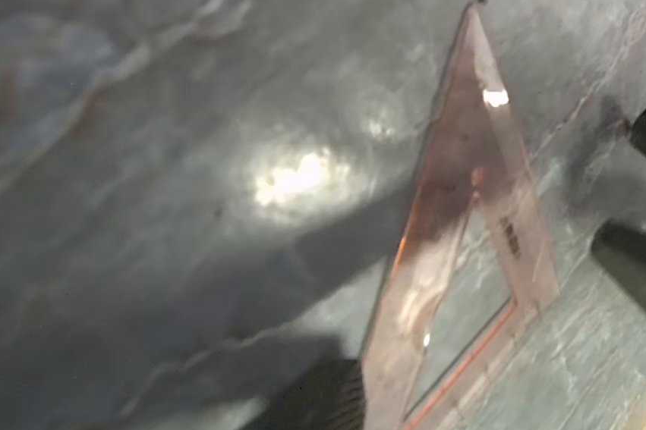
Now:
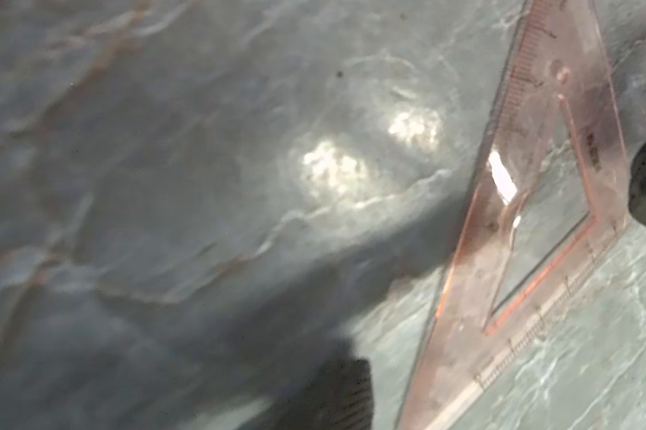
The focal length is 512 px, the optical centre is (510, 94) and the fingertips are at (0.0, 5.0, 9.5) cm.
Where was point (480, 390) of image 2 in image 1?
out of view
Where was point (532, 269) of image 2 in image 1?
[450, 363]
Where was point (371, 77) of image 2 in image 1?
[257, 210]
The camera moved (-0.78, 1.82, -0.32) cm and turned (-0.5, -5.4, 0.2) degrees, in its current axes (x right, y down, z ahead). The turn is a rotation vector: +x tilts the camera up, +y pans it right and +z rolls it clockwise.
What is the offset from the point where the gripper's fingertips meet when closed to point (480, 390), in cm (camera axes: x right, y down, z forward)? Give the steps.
In image 1: out of view, so can't triangulate
Depth ≈ 12.2 cm
Right of the camera ≈ -0.7 cm
Down from the camera ≈ 6.6 cm
From the fingertips = (right, down, depth) - fingertips = (-0.7, 6.6, 12.2) - (0.0, 5.0, 9.5) = (-0.7, 1.6, 2.7) cm
Between the fingers? no
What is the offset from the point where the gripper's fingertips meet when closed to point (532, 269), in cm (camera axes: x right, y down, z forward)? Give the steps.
In image 1: (450, 363)
Lens distortion: small
With the camera's turn undone = (450, 363) rotated by (0.5, 5.4, -0.2) degrees = (500, 356)
Shift in y = 356 - 269 = 87 px
Pixels from centre = 356 - 94 = 262 px
Depth = (focal length · move down - pixels from centre · move ahead) / shift = (512 · 1.82 - 262 · (-0.32)) / 87 = (931.84 - (-83.84)) / 87 = 1015.68 / 87 = 11.7 cm
Right of the camera ≈ 0.5 cm
Down from the camera ≈ 3.7 cm
From the fingertips = (right, down, depth) - fingertips = (0.5, 3.7, 11.7) - (0.0, 5.0, 9.5) = (0.5, -1.3, 2.2) cm
Between the fingers? no
